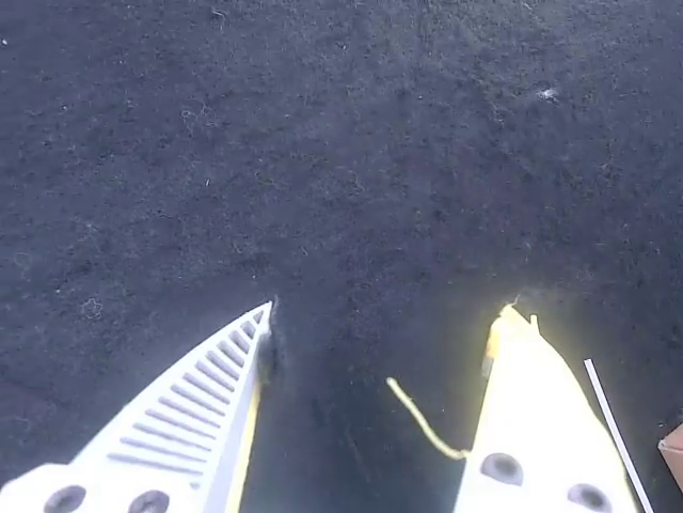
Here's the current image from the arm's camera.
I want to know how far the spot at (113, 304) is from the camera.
0.200 metres.

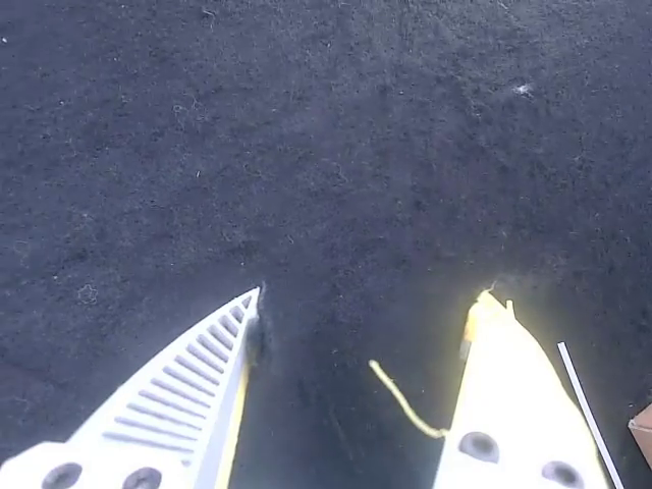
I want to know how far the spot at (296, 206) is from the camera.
0.226 metres.

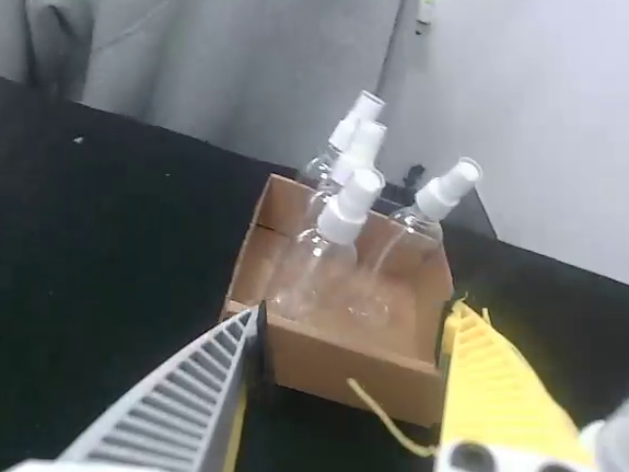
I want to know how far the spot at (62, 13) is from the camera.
0.592 metres.

